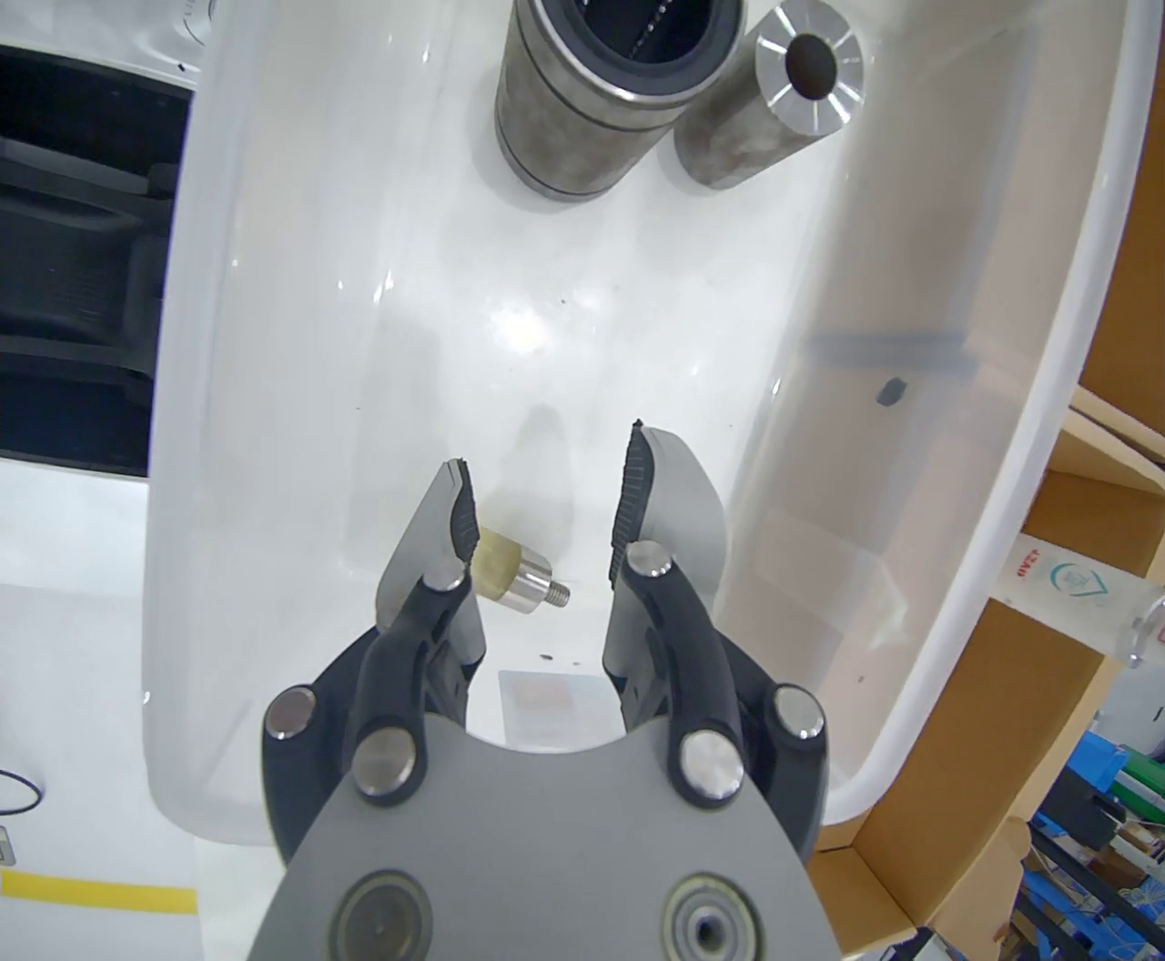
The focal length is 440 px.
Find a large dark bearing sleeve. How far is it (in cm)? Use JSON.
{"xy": [593, 100], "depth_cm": 9.3}
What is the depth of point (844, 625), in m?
0.145
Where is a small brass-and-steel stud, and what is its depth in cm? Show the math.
Pixel: (513, 577)
Opposite edges: (506, 606), (529, 549)
Size in pixels = sqrt((529 - 506)^2 + (606 - 549)^2) = 61 px
True size ≈ 2.4 cm
Depth = focal length * true size / size in pixels = 440 * 2.4 / 61 = 17.3 cm
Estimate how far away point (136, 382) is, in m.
0.393
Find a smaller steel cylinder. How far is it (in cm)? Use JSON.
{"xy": [773, 100], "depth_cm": 11.4}
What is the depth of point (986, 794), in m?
0.244
